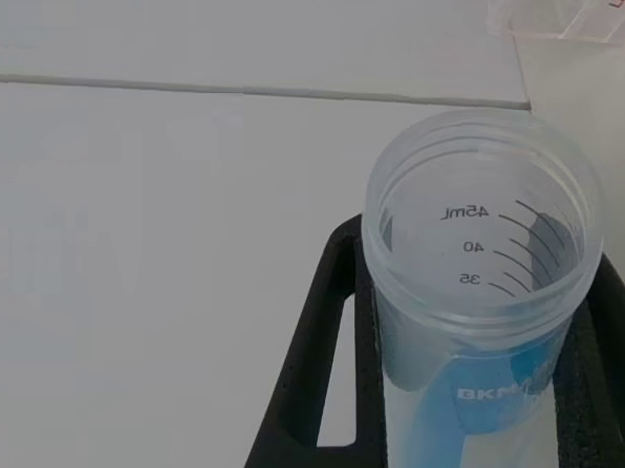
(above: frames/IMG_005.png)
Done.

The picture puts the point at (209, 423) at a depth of 0.322 m.
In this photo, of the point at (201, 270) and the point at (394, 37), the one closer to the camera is the point at (201, 270).
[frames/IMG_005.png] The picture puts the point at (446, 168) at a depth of 0.113 m.
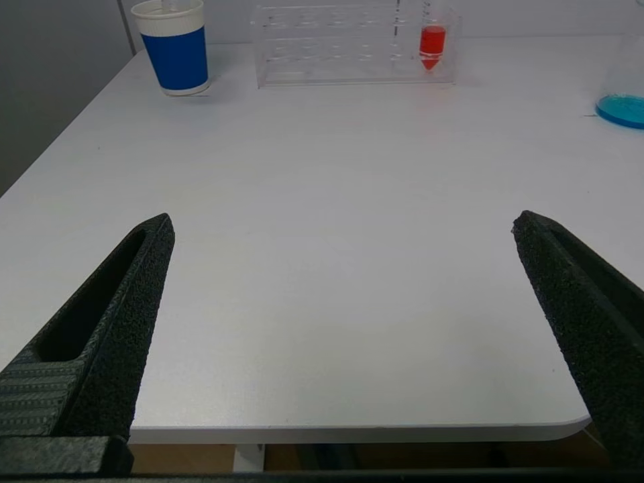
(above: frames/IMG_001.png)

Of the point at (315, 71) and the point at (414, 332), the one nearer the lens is the point at (414, 332).
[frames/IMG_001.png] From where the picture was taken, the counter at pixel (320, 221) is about 0.337 m away.
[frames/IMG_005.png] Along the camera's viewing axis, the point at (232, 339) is 0.340 m out.
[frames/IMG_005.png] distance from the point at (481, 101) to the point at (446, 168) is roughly 0.334 m
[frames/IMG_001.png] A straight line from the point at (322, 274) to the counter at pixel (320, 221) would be 0.057 m long.
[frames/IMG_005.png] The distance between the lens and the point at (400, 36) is 0.431 m.
